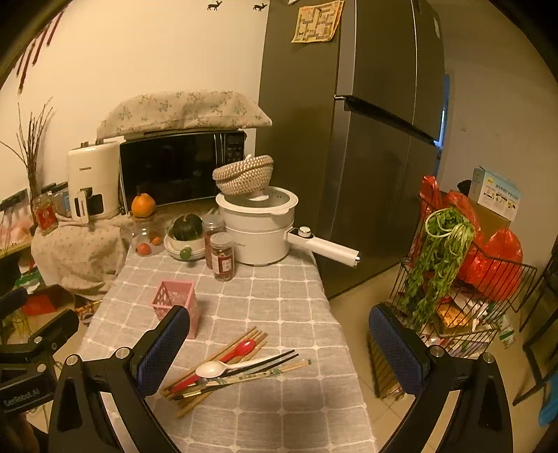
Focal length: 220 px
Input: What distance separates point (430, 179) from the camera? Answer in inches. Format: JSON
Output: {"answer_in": 16.1}
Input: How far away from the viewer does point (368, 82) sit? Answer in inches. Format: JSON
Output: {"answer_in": 18.5}
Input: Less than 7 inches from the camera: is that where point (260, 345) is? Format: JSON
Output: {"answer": false}
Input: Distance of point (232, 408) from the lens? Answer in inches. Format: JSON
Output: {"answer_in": 10.6}
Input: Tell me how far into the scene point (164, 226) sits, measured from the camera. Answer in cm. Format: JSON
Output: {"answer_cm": 65.2}
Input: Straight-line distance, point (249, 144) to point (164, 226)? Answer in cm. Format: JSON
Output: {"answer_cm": 63.4}
